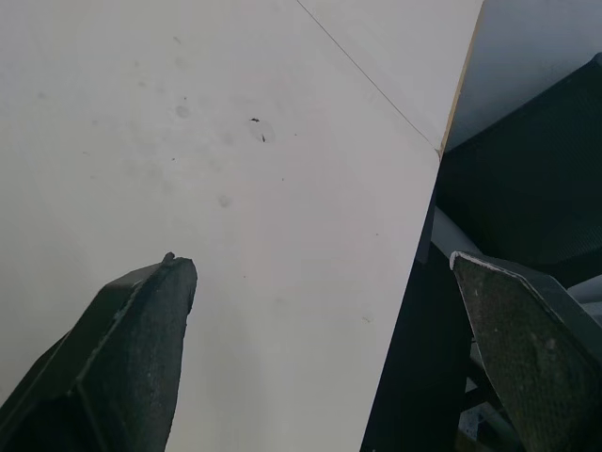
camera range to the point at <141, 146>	16.4 centimeters
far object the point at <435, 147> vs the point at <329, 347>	The point at <435, 147>
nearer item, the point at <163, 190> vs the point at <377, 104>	The point at <163, 190>
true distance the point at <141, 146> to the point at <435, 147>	26.1 centimeters
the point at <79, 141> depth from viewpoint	14.9 centimeters
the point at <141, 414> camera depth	6.6 centimeters
